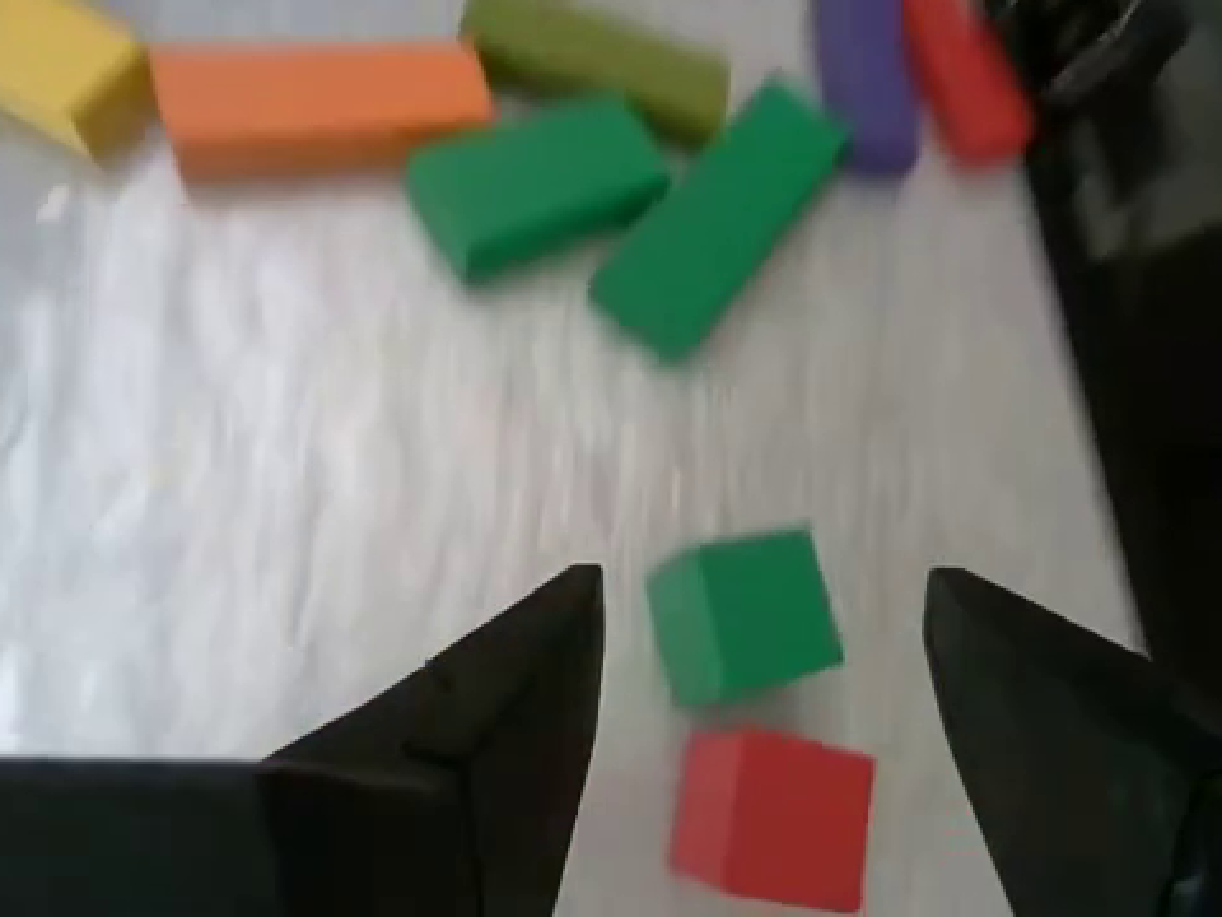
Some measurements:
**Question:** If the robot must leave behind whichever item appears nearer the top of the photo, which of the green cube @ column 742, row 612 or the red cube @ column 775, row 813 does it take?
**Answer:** The red cube.

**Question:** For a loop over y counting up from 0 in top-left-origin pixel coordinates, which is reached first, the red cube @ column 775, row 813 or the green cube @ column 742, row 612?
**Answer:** The green cube.

